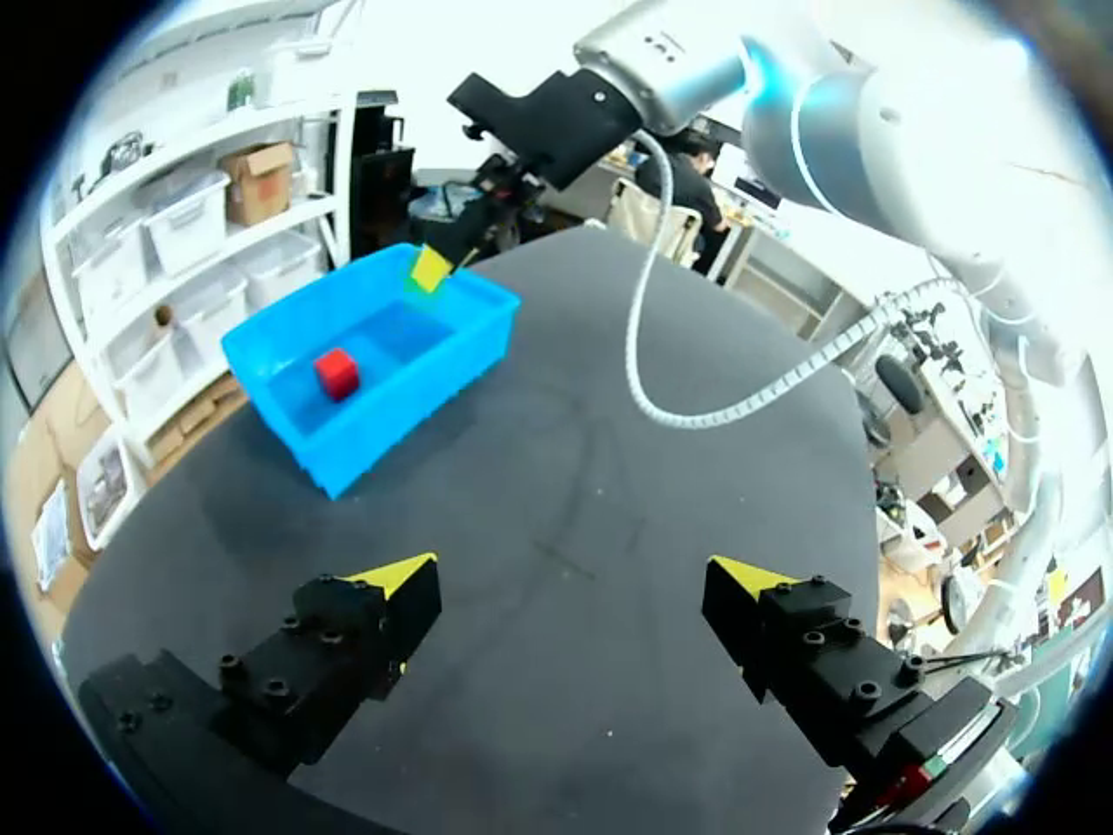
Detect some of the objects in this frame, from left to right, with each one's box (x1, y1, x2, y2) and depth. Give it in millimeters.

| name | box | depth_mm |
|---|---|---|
| blue plastic bin | [223, 245, 520, 499] | 334 |
| red cube | [313, 348, 358, 402] | 253 |
| beige chair | [605, 177, 701, 266] | 1564 |
| white shelving unit | [727, 224, 868, 343] | 2408 |

